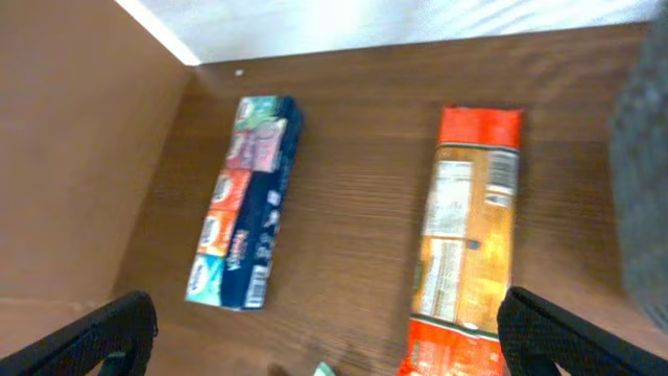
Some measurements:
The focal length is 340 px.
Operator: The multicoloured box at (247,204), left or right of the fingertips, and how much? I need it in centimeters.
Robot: left by 9.9 cm
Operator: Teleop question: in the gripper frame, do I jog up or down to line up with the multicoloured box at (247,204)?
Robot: down
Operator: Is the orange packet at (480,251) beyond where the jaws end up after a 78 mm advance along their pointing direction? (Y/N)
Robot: Y
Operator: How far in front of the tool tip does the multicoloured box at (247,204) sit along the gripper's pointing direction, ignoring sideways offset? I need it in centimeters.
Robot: 27.2 cm
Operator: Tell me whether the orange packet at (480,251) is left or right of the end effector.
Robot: right
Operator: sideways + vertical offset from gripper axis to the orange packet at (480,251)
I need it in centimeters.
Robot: right by 13.7 cm and down by 11.8 cm
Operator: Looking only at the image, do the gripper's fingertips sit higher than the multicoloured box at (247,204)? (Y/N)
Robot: N
